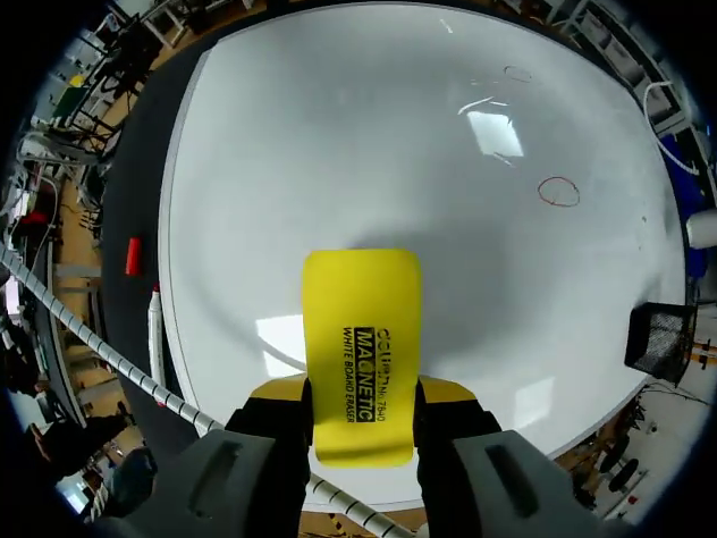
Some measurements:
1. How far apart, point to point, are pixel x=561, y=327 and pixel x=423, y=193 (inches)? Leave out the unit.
6.1
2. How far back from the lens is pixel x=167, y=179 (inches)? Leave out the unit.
6.5
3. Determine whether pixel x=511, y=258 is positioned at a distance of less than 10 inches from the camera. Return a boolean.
true
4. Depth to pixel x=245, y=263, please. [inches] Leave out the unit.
6.1
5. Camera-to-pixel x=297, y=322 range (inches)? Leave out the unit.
6.0
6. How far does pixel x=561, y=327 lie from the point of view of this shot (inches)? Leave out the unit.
5.4
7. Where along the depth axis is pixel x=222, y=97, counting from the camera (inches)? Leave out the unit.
6.5
